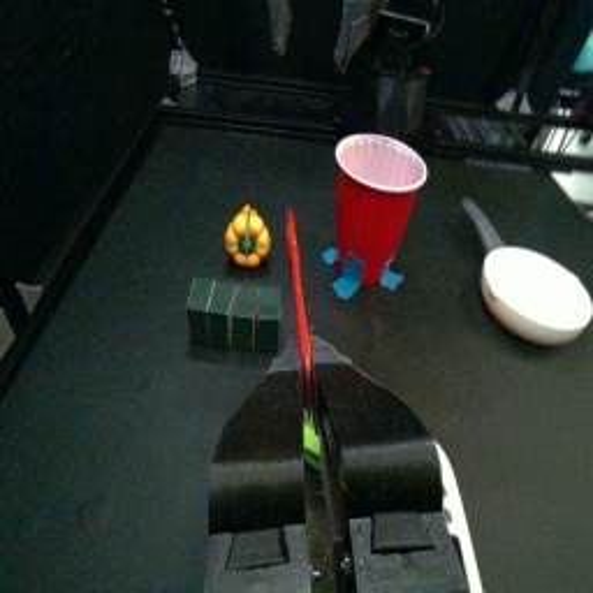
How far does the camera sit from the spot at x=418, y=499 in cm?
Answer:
about 7.3 cm
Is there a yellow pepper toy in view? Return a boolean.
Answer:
true
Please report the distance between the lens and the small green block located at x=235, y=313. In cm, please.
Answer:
about 34.2 cm
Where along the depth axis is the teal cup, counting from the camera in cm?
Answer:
can't see any teal cup
